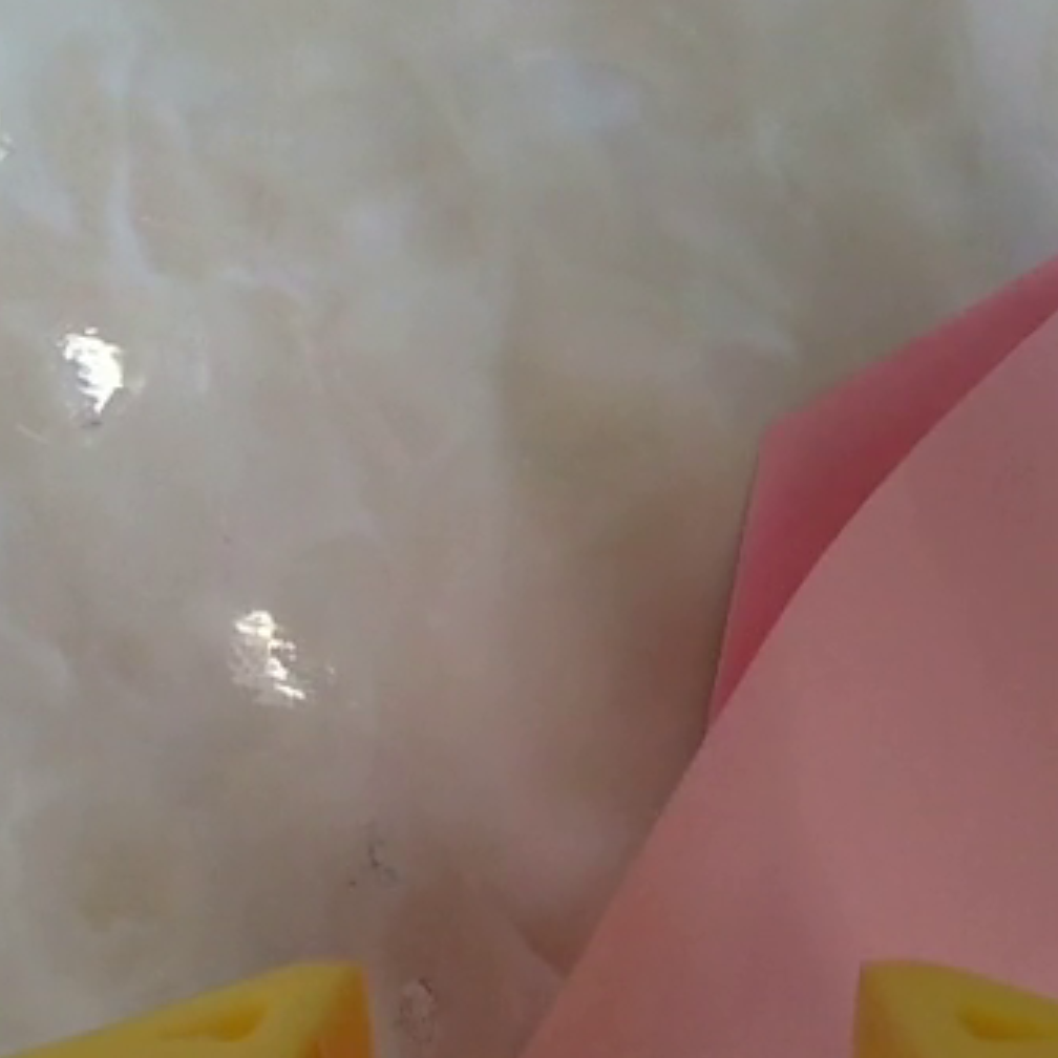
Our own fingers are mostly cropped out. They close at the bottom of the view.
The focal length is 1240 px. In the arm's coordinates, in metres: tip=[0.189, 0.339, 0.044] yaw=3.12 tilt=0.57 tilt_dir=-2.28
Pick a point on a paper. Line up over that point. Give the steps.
Paper: at (1037, 741)
Where the gripper would land: (474, 885)
Error right in the picture ≈ 0.070 m
Error up in the picture ≈ 0.011 m
Picture right, in the arm's axes = (cos(yaw), sin(yaw)) = (cos(3.12), sin(3.12)) = (-1.000, 0.022)
Picture up, in the arm's axes = (-sin(yaw), cos(yaw)) = (-0.022, -1.000)
Move = error right × picture right + error up × picture up = 0.070 × (-1.000, 0.022) + 0.011 × (-0.022, -1.000) = (-0.070, -0.009) m
Target = tip + move = (0.189, 0.339) + (-0.070, -0.009) = (0.119, 0.330) m
Length of the move = √((-0.070)² + (-0.009)²) = 0.071 m
Lined up already (within 0.02 m)? 0.071 ≥ 0.02, so no
